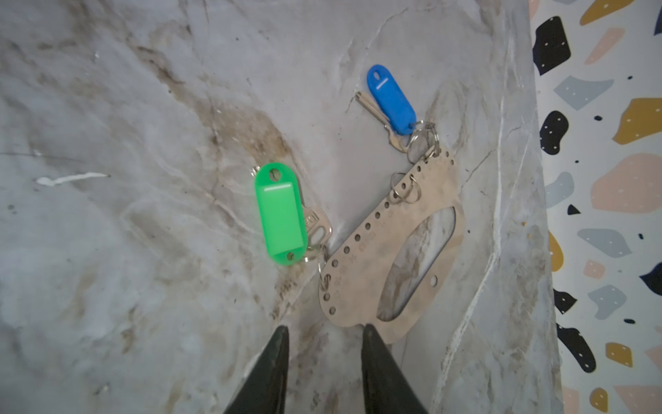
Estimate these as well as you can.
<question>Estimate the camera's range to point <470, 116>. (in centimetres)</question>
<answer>20.6 cm.</answer>
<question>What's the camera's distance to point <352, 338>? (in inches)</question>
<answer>5.5 in.</answer>
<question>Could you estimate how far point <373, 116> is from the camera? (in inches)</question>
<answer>6.0 in.</answer>
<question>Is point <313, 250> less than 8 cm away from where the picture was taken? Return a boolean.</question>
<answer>False</answer>
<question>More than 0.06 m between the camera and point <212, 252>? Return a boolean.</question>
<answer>True</answer>
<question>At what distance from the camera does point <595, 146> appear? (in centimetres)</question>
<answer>26.4 cm.</answer>
